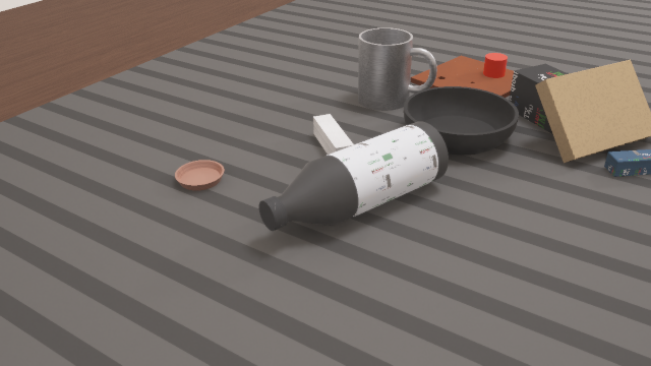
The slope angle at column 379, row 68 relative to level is 90°.
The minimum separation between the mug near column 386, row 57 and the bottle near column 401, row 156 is 146 millimeters.
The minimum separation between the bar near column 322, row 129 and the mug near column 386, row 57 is 86 millimeters.
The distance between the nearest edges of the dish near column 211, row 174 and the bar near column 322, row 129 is 126 millimeters.
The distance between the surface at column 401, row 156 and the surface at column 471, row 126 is 208 millimeters.
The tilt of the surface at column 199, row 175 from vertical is 90°.
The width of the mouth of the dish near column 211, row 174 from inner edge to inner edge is 50 millimeters.
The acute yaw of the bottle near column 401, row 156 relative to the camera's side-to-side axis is 36°.
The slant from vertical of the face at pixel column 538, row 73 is 90°.
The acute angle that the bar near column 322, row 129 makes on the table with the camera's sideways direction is 72°.
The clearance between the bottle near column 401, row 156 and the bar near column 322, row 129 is 38 millimeters.
